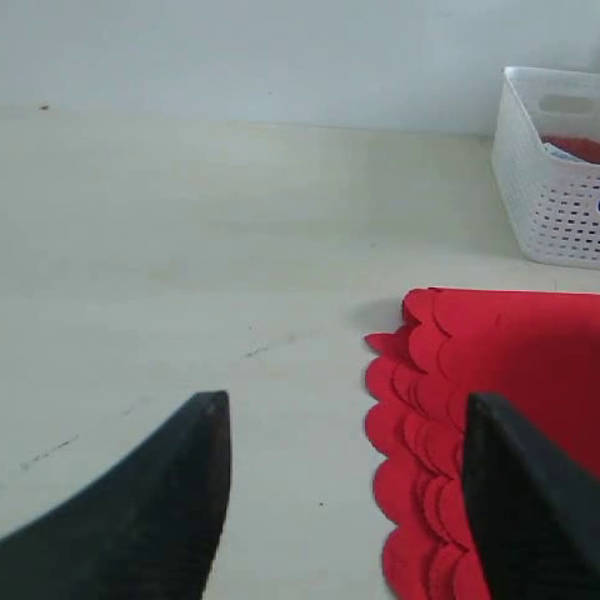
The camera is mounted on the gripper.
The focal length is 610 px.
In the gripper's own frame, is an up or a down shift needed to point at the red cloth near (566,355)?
down
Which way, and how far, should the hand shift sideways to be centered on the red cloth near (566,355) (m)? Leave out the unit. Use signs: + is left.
-0.137
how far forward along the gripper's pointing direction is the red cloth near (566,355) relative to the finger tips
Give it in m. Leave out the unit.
0.247
